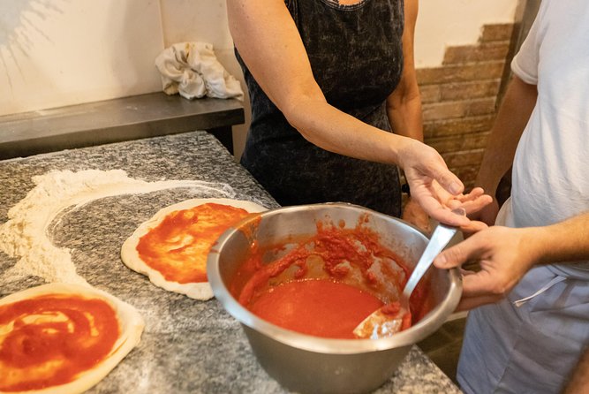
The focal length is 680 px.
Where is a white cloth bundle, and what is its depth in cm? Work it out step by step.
Pixel: (196, 72)
Edge pixels: (157, 56), (243, 92)
Size in pixels = sqrt((243 - 157)**2 + (92 - 56)**2) = 93 px
Physical size ~ 22.0 cm
Depth = focal length * physical size / size in pixels = 680 * 22.0 / 93 = 160.9 cm
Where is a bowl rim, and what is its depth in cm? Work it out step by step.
Pixel: (323, 342)
Edge pixels: (208, 278), (447, 315)
Size in pixels = sqrt((447 - 208)**2 + (315 - 278)**2) = 242 px
Physical size ~ 27.4 cm
Depth = focal length * physical size / size in pixels = 680 * 27.4 / 242 = 77.0 cm
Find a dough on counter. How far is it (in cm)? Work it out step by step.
Pixel: (183, 243)
Edge pixels: (137, 271), (245, 200)
Size in pixels = sqrt((245 - 137)**2 + (271 - 200)**2) = 129 px
Physical size ~ 21.4 cm
Depth = focal length * physical size / size in pixels = 680 * 21.4 / 129 = 112.8 cm
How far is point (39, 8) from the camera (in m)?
1.45
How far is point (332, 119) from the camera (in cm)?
104.8
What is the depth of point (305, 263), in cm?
101.2
